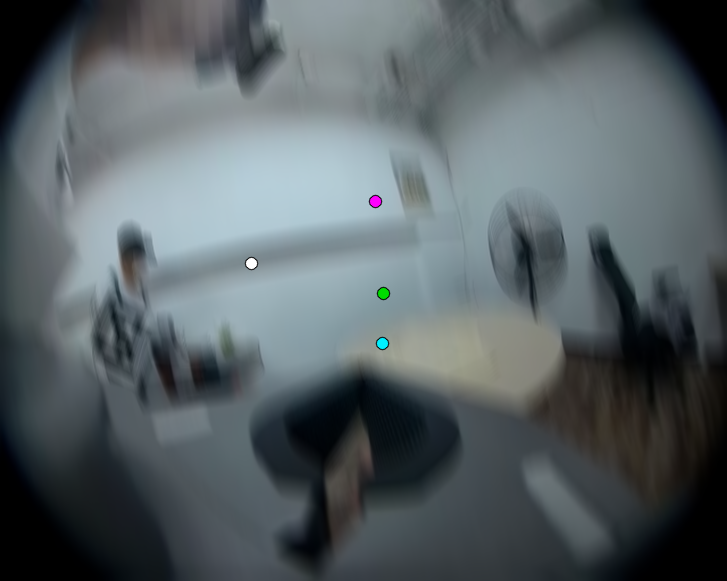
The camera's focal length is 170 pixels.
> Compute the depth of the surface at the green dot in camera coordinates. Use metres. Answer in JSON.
{"value_m": 1.66}
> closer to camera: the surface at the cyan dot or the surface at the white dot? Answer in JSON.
{"value": "surface at the cyan dot"}
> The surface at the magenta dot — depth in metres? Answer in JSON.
{"value_m": 1.49}
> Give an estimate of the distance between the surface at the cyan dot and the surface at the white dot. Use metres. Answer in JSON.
{"value_m": 1.18}
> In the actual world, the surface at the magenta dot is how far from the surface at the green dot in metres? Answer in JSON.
{"value_m": 0.88}
